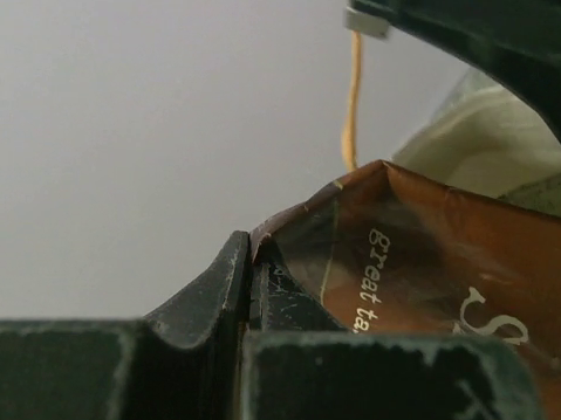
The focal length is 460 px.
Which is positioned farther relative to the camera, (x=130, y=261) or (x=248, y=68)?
(x=130, y=261)

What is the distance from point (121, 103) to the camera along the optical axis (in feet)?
1.487

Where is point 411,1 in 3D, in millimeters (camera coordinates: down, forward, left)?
(-42, 89, -26)

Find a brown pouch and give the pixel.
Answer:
(452, 279)

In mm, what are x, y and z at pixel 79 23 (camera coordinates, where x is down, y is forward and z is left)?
(-169, 403, 183)

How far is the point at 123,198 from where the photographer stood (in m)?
0.509

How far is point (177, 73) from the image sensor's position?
45.6 cm

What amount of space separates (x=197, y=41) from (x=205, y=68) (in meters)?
0.028

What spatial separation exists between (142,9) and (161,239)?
26.2 centimetres

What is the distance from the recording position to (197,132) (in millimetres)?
498

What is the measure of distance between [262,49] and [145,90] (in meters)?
0.128

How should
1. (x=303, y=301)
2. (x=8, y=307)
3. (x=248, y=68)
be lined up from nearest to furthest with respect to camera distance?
(x=303, y=301), (x=248, y=68), (x=8, y=307)

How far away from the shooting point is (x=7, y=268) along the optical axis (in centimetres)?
50.6

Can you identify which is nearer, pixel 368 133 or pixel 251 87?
pixel 251 87

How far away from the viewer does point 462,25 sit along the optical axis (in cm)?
9.0

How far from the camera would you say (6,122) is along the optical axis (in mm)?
426

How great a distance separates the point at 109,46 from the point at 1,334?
0.443 m

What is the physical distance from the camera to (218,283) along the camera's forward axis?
99 millimetres
